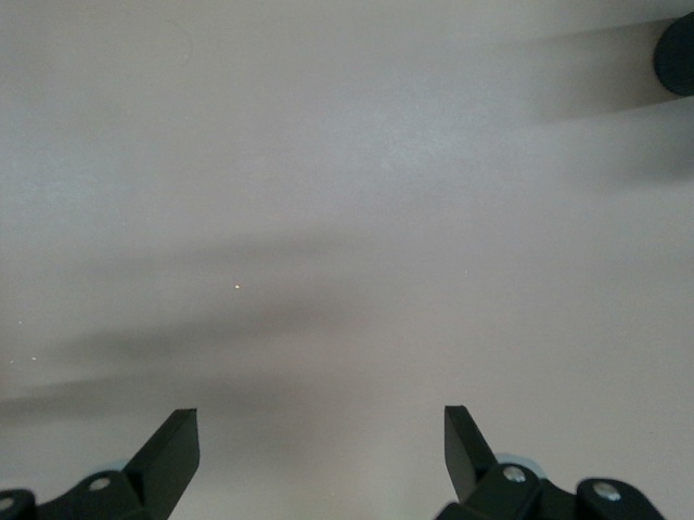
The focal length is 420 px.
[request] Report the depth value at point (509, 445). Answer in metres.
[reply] 0.616 m
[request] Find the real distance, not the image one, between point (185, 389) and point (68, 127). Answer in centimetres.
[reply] 38.6 cm
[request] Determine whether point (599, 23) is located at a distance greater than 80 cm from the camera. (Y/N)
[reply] N
